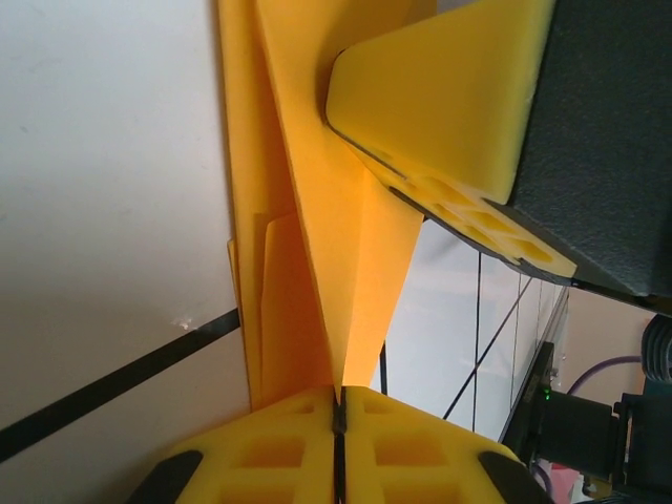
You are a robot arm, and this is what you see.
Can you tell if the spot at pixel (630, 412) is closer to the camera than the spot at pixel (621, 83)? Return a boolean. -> False
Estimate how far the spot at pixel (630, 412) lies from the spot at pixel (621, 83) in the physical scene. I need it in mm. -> 371 mm.
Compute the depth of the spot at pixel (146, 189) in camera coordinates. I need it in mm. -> 60 mm.
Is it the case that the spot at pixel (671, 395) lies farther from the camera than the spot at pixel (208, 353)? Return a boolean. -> True
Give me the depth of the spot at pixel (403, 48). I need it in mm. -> 73 mm.
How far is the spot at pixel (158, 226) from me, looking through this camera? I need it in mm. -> 63 mm.
